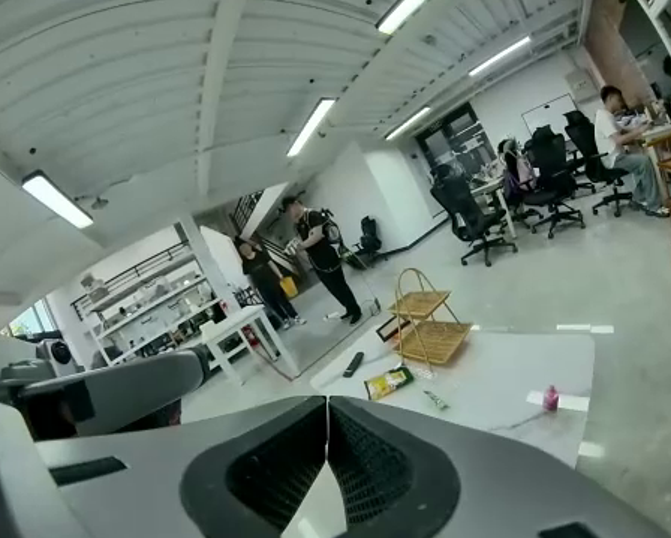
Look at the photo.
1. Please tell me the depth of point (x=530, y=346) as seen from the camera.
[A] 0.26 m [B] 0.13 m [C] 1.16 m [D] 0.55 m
[D] 0.55 m
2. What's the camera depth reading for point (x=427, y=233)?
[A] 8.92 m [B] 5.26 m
[B] 5.26 m
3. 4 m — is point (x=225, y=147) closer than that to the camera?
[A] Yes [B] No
[A] Yes
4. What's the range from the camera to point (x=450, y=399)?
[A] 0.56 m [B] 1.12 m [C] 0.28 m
[A] 0.56 m
